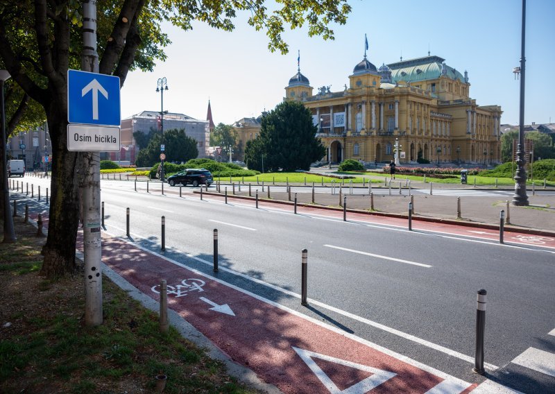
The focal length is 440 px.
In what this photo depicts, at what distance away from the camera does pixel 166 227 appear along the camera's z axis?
639 inches

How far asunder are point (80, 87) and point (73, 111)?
33 centimetres

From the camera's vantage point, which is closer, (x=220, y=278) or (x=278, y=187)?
(x=220, y=278)

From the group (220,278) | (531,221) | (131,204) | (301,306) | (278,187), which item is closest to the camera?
(301,306)

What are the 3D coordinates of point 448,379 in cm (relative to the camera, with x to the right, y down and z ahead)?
(191, 204, 492)

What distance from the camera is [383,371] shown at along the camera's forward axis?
5.10 m

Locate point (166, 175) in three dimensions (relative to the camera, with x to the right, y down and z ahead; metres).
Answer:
(-14.34, -2.74, 57.03)

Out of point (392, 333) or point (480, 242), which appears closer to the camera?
point (392, 333)

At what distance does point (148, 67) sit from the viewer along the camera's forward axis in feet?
61.0

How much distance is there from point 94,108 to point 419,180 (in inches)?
1958

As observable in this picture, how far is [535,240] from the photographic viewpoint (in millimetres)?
13211

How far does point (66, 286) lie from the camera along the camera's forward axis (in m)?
7.79

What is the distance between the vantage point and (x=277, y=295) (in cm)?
793

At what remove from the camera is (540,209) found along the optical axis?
762 inches

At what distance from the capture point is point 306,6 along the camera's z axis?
11.6 metres

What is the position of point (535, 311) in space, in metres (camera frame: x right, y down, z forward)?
(4.07, 1.80, 6.95)

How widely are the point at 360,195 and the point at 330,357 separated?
24481 millimetres

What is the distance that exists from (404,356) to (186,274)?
211 inches

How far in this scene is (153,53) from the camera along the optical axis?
18500 mm

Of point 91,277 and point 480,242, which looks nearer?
point 91,277

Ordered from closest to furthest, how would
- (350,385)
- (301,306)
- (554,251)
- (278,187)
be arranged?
(350,385) < (301,306) < (554,251) < (278,187)

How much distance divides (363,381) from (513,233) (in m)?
11.9

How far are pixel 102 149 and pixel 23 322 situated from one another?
2781 mm
